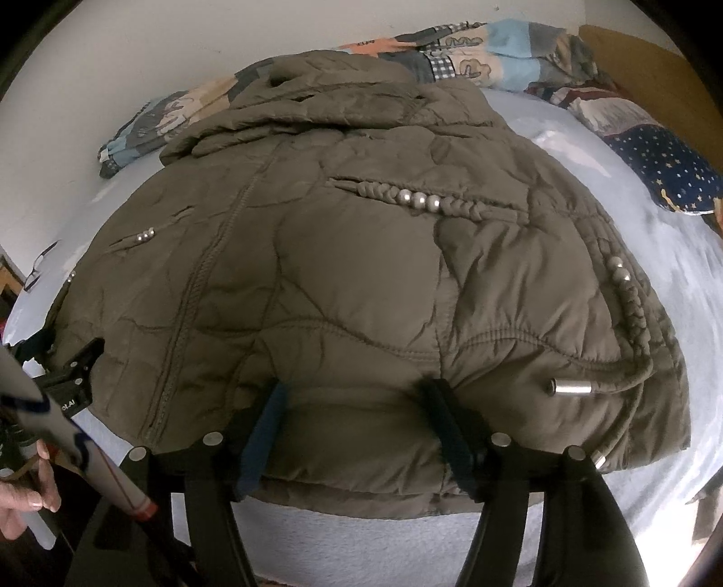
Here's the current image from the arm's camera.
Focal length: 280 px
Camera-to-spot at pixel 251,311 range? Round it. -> 14 centimeters
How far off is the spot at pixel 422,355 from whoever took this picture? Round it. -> 11 centimeters
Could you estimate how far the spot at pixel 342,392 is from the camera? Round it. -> 11 centimeters
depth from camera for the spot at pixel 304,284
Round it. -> 14 centimeters
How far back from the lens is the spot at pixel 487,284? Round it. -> 12 centimeters
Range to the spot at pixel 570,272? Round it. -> 11 centimeters
